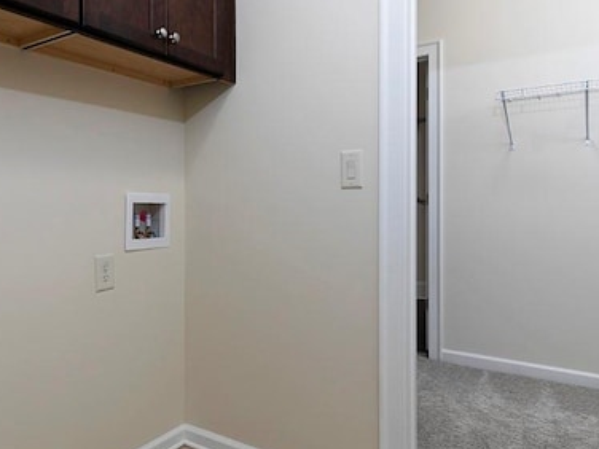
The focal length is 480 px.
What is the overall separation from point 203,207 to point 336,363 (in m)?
0.80

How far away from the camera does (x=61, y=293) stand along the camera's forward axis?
1494 millimetres

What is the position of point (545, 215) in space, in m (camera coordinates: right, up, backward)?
(1.40, 0.06, -2.88)

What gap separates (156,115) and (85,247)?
595 millimetres

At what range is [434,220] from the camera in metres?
3.18

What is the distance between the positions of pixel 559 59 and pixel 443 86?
0.63m

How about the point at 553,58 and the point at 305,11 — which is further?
the point at 553,58

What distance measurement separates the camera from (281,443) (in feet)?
5.88

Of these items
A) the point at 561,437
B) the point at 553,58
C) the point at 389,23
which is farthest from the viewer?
the point at 553,58

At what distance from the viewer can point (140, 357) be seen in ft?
5.93

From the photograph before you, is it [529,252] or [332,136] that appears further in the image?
[529,252]

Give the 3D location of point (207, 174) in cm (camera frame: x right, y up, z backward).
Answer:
(-38, 21, -191)

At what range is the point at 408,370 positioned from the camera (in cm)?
157

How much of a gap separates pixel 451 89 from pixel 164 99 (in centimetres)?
197

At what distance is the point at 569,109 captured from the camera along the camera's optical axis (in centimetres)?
279

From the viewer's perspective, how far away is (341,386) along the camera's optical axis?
5.48 feet

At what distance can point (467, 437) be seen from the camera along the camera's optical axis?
7.28ft

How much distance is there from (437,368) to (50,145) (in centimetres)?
258

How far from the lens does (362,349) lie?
1625 millimetres

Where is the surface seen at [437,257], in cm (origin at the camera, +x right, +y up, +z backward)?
(87, -20, -319)

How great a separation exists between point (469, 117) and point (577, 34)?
2.26ft

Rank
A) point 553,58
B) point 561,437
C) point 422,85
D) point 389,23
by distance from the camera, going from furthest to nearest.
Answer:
point 422,85 > point 553,58 > point 561,437 > point 389,23

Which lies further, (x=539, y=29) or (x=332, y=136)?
(x=539, y=29)
